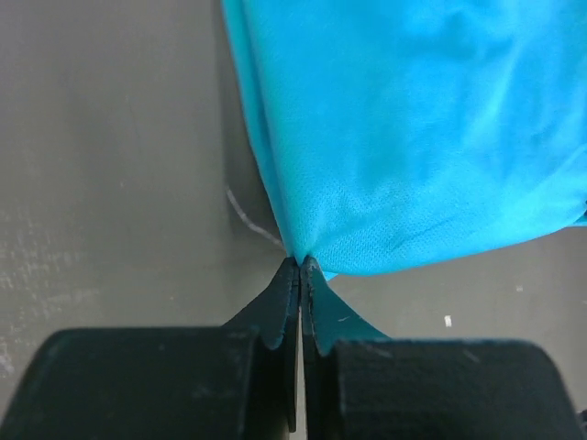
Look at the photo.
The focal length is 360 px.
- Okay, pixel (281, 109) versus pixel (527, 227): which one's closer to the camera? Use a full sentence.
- When pixel (281, 109) and pixel (527, 227) are compared by distance to the camera, the closer is pixel (281, 109).
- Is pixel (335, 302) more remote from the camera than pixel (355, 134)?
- nope
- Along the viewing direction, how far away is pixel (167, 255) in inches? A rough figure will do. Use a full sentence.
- In camera coordinates, pixel (167, 255) has a depth of 6 inches.
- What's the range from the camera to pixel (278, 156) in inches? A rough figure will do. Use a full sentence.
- Pixel (278, 156) has a depth from the camera of 6 inches.
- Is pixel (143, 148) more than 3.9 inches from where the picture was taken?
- yep
